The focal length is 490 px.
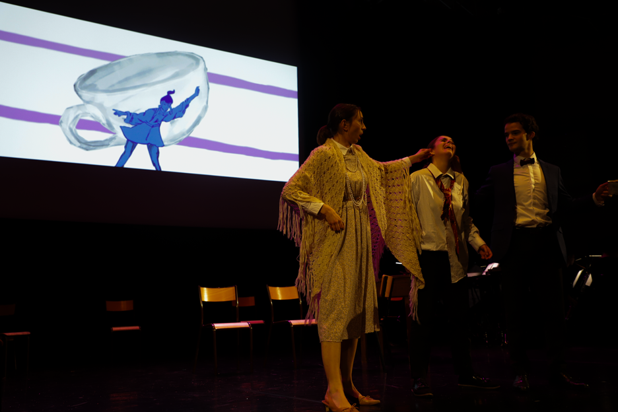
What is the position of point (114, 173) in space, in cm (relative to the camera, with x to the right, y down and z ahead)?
(-199, -33, 497)

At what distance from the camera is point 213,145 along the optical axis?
5355mm

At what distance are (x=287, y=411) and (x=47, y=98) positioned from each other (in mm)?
3914

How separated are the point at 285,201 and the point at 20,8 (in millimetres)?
4044

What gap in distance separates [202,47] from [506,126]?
153 inches

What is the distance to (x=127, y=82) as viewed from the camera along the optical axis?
5.00m

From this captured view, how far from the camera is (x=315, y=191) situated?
2.20 meters

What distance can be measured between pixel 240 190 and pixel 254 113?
0.90m

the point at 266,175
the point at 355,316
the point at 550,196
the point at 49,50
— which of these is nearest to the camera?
the point at 355,316

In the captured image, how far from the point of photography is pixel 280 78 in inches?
236

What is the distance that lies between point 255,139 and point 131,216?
1594 millimetres

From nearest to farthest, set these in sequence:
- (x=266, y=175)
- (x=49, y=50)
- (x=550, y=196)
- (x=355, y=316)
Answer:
(x=355, y=316)
(x=550, y=196)
(x=49, y=50)
(x=266, y=175)

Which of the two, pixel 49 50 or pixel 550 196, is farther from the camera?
pixel 49 50

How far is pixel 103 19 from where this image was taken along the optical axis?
16.7 ft

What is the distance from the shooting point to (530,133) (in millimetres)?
2770

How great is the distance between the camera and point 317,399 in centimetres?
251

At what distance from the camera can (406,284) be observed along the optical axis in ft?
14.7

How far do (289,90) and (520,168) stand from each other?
3.76 meters

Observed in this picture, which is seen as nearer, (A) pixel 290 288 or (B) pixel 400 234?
(B) pixel 400 234

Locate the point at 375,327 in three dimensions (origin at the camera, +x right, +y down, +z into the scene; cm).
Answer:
(30, 55, 221)

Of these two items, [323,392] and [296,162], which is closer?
[323,392]

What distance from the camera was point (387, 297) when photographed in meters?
4.39

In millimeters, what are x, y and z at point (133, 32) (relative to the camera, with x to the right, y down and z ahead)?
(-1874, -1853, 5195)
